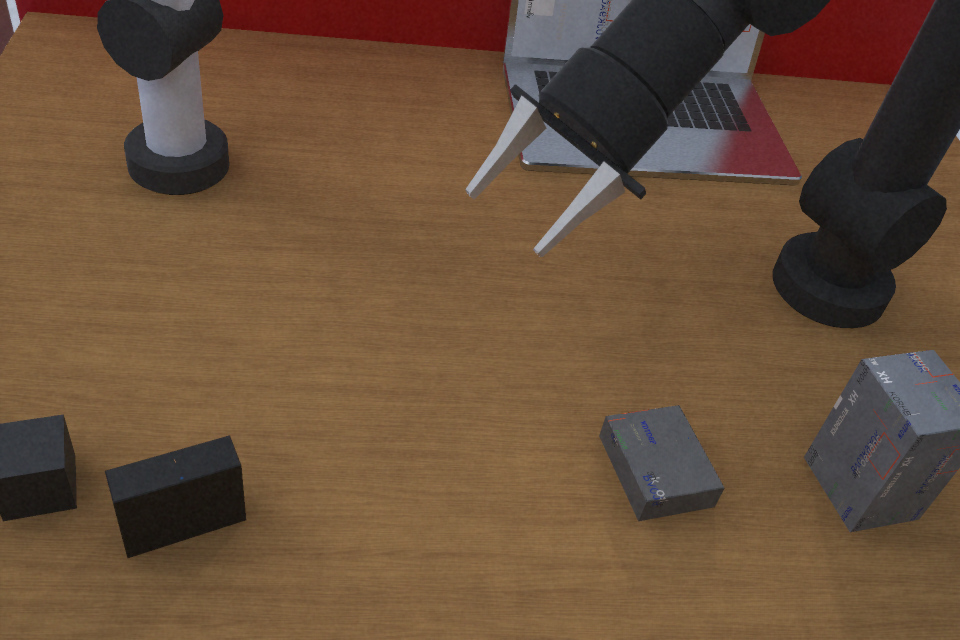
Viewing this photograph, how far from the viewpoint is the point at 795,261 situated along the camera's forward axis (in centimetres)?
96.4

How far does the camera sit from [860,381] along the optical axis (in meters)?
0.739

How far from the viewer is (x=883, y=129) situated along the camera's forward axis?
844 mm

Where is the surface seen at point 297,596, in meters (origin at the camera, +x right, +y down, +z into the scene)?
(-0.130, 0.197, 0.672)

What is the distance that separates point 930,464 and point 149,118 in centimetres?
76.9

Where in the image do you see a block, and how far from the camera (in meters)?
[36,468], 0.663 meters

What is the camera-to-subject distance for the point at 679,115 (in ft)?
3.887

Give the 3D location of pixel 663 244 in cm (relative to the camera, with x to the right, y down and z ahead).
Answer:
(19.7, -8.1, 101.4)

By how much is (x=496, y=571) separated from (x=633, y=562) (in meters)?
0.108

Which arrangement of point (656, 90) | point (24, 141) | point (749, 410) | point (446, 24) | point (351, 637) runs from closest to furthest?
point (656, 90), point (351, 637), point (749, 410), point (24, 141), point (446, 24)

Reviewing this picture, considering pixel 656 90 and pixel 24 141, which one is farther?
pixel 24 141

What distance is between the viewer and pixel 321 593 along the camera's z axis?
676mm

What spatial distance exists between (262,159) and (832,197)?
0.592 metres

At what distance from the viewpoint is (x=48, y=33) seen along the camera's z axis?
45.89 inches

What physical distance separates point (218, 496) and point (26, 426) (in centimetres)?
15.2

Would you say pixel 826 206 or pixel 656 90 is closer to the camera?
pixel 656 90

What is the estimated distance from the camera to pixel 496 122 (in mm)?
1146

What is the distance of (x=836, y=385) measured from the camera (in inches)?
35.14
